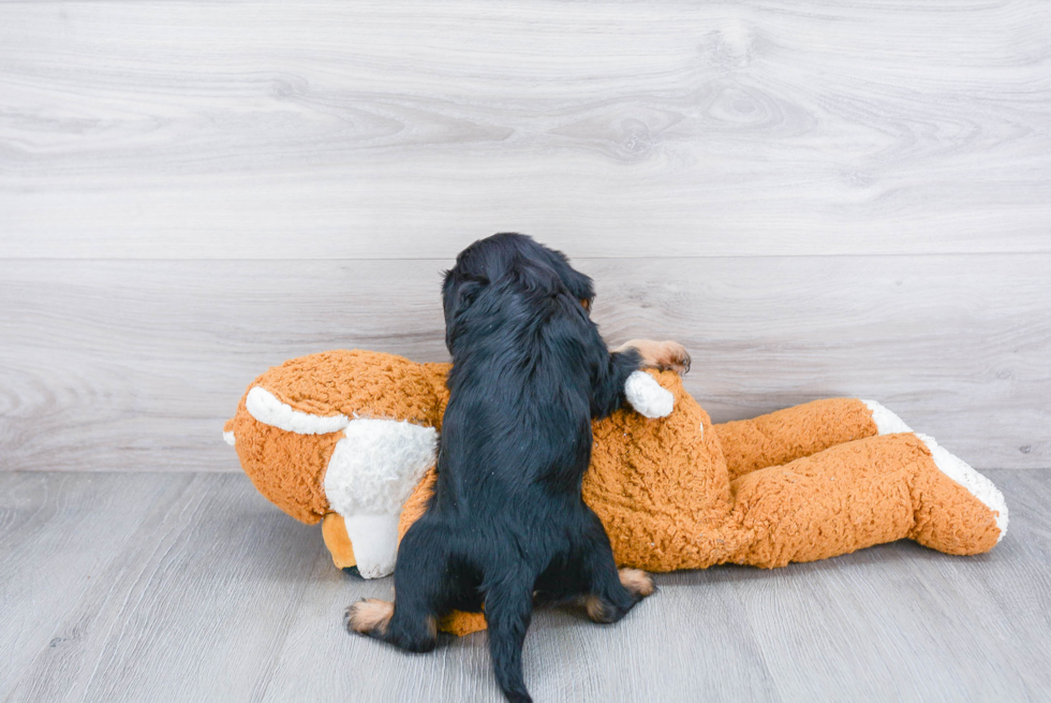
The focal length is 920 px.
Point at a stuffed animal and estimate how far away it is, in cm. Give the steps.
Location: (632, 474)
Edge pixels: (224, 431), (1002, 501)
Apparent span = √((1002 − 224)² + (501 − 431)²) = 781 px
Real span ≈ 56.0 cm
Depth = focal length × real span / apparent span = 920 × 56.0 / 781 = 66.0 cm
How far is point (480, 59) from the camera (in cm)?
72.8
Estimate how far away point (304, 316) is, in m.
0.784
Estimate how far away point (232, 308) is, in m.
0.784
